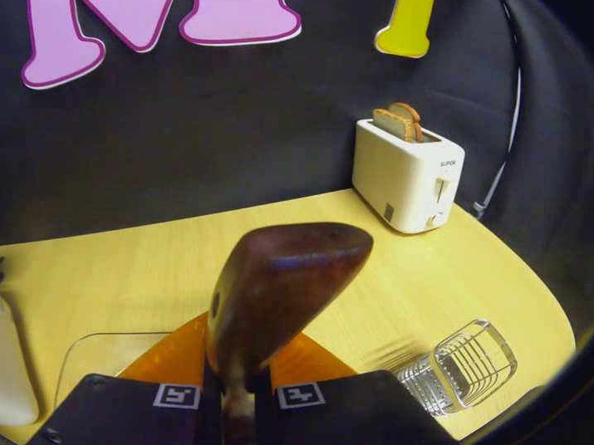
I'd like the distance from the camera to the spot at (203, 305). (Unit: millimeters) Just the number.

321

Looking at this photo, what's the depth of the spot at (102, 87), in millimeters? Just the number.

219

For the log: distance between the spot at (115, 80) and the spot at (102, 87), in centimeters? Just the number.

1.9

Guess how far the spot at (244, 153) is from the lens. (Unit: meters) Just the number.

0.409

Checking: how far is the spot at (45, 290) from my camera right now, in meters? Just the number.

0.287

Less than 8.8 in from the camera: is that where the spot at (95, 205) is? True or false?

False

